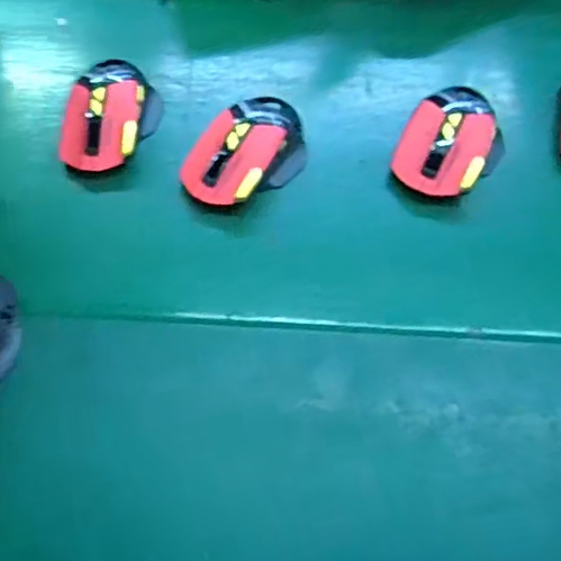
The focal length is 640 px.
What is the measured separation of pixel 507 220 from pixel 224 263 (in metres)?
0.223

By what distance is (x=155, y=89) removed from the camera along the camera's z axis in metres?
0.528

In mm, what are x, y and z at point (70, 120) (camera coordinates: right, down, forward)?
(-165, -125, 477)

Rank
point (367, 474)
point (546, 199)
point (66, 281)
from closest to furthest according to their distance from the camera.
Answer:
point (367, 474) → point (66, 281) → point (546, 199)

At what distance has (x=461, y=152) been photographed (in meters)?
0.495

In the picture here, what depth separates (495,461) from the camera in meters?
0.429

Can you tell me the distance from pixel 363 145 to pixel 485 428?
0.725 feet

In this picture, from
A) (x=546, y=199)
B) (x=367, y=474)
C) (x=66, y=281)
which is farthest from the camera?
(x=546, y=199)

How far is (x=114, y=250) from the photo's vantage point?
0.478m

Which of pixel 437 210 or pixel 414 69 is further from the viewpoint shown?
pixel 414 69

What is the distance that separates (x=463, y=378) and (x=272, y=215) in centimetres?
17.0

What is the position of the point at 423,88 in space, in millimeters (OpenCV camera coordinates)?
(122, -166, 553)

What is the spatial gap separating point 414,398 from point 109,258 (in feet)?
0.769

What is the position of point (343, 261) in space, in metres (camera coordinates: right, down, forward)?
(0.046, -0.016, 0.496)

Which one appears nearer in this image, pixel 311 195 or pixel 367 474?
pixel 367 474

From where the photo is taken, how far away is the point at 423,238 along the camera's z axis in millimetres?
498

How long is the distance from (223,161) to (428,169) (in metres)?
0.155

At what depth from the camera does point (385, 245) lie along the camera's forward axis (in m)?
0.501

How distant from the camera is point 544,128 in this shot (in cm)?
55.6

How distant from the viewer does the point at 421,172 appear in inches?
19.49

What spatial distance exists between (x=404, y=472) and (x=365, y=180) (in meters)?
0.210

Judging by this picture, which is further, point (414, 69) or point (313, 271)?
point (414, 69)

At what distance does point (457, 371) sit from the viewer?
44.0 centimetres
